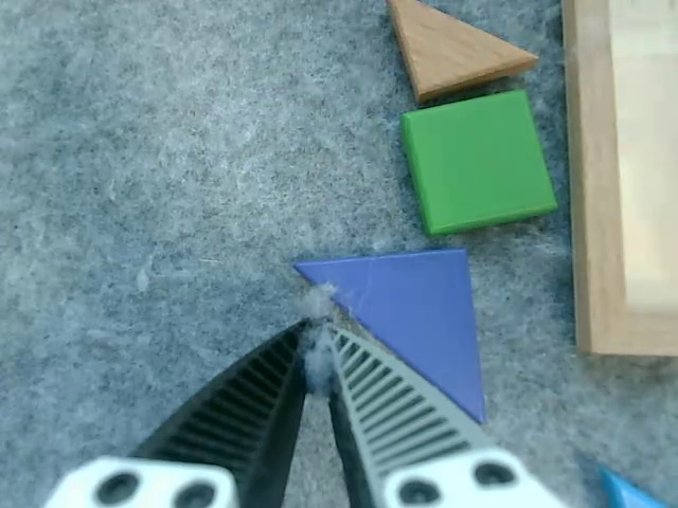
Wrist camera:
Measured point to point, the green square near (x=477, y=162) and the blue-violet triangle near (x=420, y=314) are four centimetres apart.
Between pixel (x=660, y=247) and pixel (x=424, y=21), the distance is nine centimetres.
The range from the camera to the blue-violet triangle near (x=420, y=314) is thirteen centimetres.
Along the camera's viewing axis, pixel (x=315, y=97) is fifteen centimetres out.
